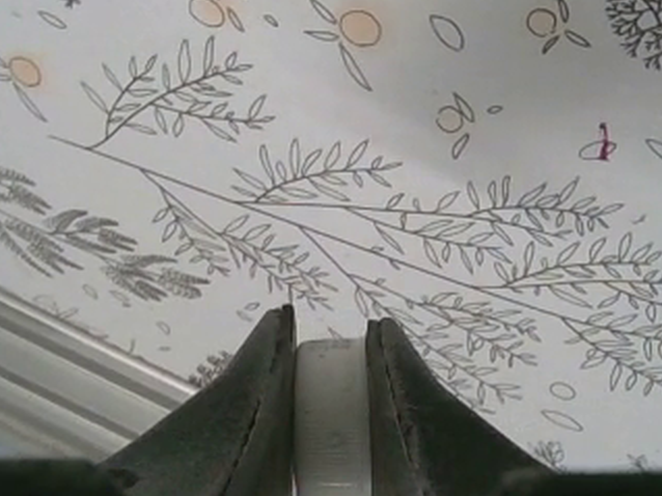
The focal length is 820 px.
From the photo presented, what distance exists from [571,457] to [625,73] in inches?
4.58

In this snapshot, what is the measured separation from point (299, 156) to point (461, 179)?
0.04 m

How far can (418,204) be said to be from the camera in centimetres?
18.6

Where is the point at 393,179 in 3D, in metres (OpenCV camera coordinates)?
(0.014, -0.016, 0.184)

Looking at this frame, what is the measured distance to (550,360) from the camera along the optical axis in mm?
203

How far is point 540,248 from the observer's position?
0.600 ft

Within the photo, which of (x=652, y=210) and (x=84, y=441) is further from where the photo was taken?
(x=84, y=441)

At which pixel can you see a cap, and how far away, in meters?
(331, 445), 0.130 meters

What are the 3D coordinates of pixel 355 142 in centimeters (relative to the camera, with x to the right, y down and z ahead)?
(0.6, -2.4, 18.1)

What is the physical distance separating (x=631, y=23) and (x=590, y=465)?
128 millimetres

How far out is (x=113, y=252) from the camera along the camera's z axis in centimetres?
23.3

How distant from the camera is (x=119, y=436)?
0.30 meters

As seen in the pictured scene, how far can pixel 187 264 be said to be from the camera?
0.740 ft

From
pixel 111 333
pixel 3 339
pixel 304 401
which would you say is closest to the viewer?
pixel 304 401

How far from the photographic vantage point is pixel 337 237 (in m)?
0.20

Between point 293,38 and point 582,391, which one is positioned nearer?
point 293,38

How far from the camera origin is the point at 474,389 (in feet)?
0.72

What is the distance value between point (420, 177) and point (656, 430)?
0.09 metres
